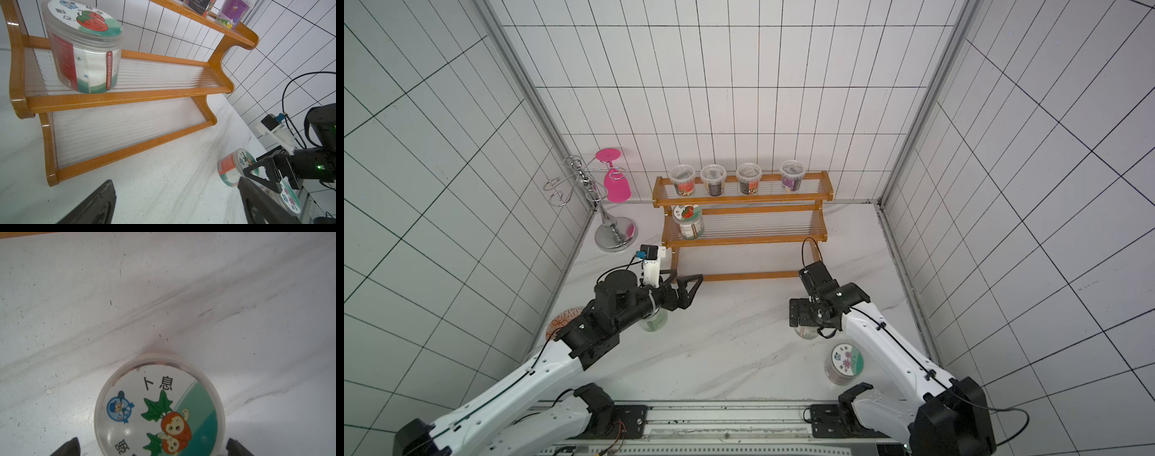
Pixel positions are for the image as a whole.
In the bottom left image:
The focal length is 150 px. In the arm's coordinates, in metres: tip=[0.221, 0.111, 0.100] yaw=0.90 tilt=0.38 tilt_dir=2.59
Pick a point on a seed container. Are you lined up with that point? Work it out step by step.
Seed container: pixel (160, 422)
Going straight down, the gripper lands at: (153, 447)
Gap right in the image ≈ 0.004 m
Gap up in the image ≈ 0.016 m
Image right, in the arm's axes = (cos(yaw), sin(yaw)) = (cos(0.90), sin(0.90)) = (0.622, 0.783)
Image up, in the arm's axes = (-sin(yaw), cos(yaw)) = (-0.783, 0.622)
Move = gap right * image right + gap up * image up = 0.004 * (0.622, 0.783) + 0.016 * (-0.783, 0.622) = (-0.010, 0.013) m
Goal = tip + move = (0.221, 0.111) + (-0.010, 0.013) = (0.211, 0.124) m
Distance to move = sqrt((-0.010)^2 + 0.013^2) = 0.016 m
Lined up (within 0.02 m)? 0.016 < 0.02, so yes
